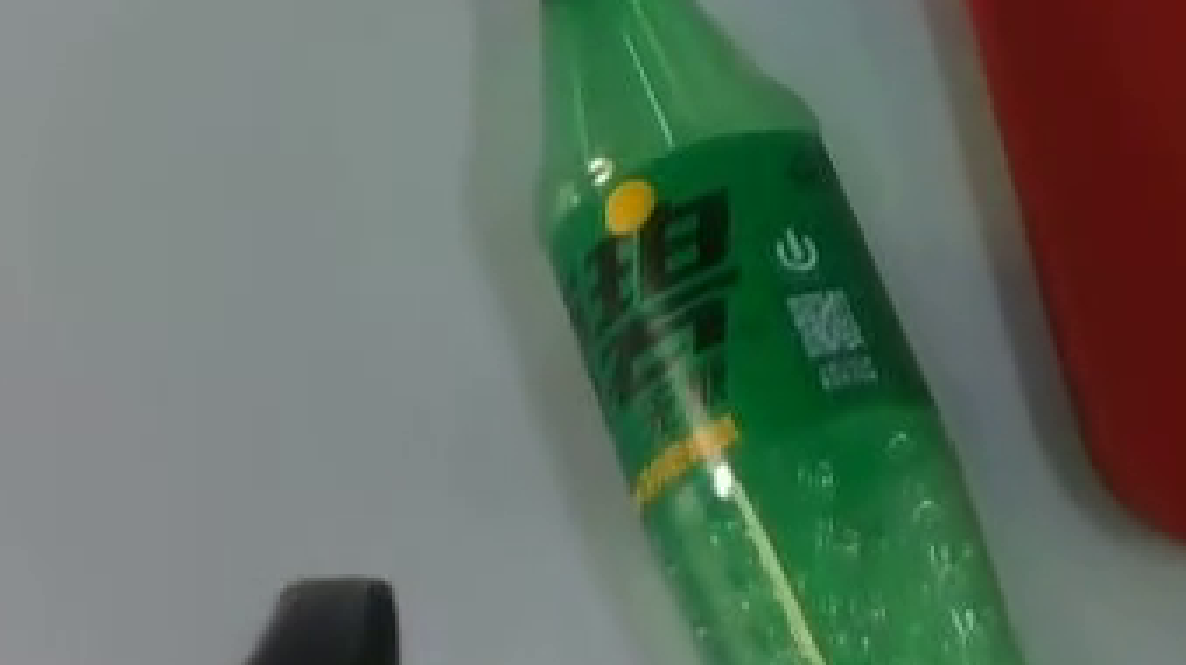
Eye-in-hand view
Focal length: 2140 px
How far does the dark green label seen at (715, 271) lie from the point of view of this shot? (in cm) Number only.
39.7
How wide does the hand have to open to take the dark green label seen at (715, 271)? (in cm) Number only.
5.7
